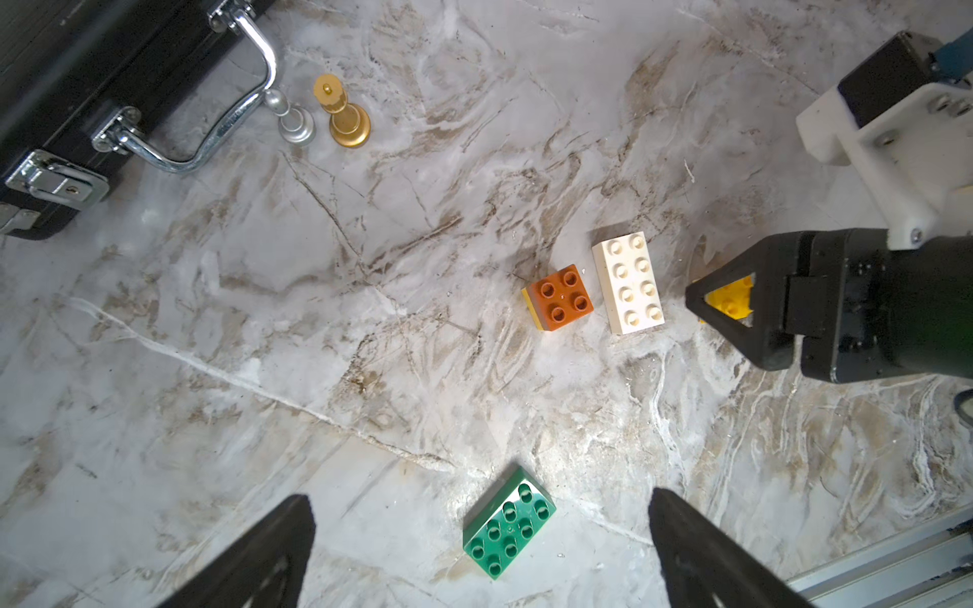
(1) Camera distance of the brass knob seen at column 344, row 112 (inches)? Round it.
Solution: approx. 9 in
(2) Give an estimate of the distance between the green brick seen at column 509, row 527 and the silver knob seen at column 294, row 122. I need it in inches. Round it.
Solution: approx. 12 in
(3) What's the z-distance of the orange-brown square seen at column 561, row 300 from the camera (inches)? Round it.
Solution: approx. 9 in
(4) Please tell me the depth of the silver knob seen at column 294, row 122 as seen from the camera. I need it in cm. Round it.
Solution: approx. 24 cm
